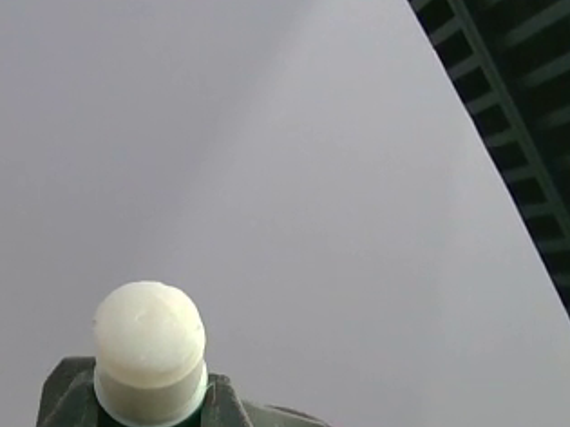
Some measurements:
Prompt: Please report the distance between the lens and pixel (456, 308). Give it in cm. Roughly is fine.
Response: 83

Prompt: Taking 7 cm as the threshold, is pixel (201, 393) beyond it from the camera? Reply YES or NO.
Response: YES

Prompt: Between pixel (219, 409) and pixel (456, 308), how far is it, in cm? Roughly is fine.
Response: 75

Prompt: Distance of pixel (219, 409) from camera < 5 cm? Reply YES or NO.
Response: NO

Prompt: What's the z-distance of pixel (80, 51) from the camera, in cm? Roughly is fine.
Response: 77

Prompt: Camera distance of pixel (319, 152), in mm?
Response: 812

